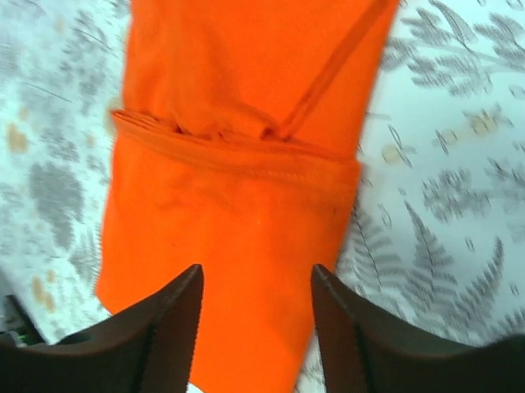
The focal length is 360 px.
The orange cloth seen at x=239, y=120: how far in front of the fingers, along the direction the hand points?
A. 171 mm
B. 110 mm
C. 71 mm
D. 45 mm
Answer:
B. 110 mm
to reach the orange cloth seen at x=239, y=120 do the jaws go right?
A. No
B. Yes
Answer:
A. No
